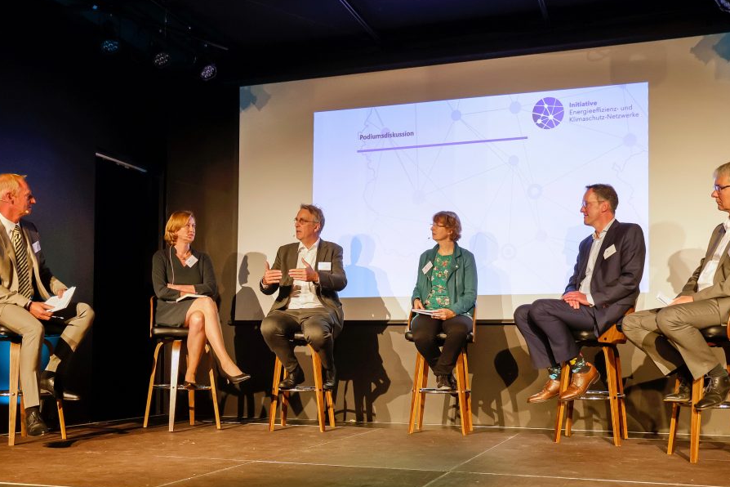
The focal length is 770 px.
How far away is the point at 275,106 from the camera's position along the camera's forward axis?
605 centimetres

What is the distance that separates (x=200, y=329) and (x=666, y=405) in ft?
9.95

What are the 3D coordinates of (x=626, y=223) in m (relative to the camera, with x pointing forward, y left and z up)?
(4.32, -1.48, 0.11)

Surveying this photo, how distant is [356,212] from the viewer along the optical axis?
5.70m

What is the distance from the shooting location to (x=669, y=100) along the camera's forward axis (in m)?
5.00

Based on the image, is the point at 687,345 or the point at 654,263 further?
the point at 654,263

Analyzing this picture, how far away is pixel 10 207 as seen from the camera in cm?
431

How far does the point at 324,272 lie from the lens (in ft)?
16.5

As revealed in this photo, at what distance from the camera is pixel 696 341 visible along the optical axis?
3.56 m

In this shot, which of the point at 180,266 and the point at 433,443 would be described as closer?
the point at 433,443

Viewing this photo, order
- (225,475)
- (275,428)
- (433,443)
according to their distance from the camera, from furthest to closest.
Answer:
(275,428), (433,443), (225,475)

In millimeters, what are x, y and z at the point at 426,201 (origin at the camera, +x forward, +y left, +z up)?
(5494, -443, 302)

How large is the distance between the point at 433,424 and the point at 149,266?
2.63 meters

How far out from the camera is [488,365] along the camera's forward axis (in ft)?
17.2

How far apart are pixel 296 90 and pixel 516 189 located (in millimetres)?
1927

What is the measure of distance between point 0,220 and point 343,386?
257 cm

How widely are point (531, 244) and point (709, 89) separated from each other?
151 centimetres

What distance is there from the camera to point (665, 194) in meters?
4.93

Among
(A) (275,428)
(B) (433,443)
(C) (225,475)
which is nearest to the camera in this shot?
(C) (225,475)

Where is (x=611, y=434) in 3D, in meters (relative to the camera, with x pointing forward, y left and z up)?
(4.76, -1.54, -1.19)

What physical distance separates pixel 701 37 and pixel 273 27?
2970mm

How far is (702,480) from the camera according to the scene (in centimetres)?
302

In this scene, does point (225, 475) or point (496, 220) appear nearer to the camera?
point (225, 475)
